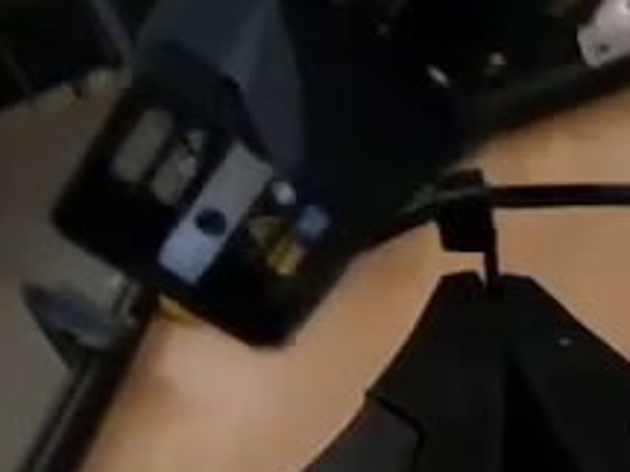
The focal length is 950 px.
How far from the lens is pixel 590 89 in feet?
1.743

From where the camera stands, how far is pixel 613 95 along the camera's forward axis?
527 millimetres

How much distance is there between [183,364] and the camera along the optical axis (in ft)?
1.624

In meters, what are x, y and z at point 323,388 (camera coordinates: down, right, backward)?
(0.065, 0.005, -0.419)

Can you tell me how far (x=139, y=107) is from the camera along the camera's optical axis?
18.8 centimetres

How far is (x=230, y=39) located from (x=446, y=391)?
97 millimetres

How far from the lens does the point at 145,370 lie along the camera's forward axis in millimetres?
507

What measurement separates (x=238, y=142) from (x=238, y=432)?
10.03 inches

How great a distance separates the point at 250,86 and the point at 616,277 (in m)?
0.273

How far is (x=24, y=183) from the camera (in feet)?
12.925

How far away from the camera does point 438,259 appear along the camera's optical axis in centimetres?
46.7

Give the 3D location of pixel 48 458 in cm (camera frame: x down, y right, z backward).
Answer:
(9.8, -11.7, -44.6)

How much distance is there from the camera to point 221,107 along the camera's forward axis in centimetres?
17.7

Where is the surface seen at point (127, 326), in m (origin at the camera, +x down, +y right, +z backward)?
(0.047, -0.097, -0.522)

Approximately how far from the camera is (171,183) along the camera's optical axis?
0.632 ft

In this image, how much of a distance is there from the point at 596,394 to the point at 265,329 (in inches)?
5.05
